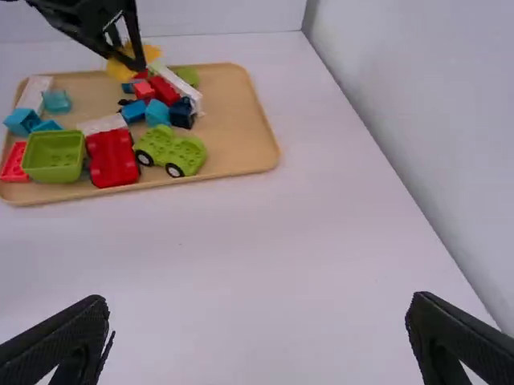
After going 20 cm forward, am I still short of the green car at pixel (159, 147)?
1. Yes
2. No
1
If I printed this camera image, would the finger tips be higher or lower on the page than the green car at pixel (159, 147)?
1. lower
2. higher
1
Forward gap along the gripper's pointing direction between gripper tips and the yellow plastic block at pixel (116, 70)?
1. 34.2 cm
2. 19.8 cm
1
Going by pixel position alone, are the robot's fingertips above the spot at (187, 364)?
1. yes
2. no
1
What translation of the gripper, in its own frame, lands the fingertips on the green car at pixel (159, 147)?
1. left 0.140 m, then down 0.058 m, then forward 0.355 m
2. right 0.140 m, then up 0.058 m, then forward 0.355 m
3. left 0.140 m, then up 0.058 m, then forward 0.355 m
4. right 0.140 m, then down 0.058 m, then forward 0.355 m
1
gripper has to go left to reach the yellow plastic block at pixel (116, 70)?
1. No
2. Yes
2
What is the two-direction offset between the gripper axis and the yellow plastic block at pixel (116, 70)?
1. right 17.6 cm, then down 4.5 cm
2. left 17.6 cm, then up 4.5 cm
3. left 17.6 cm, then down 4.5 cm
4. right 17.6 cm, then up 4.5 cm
2
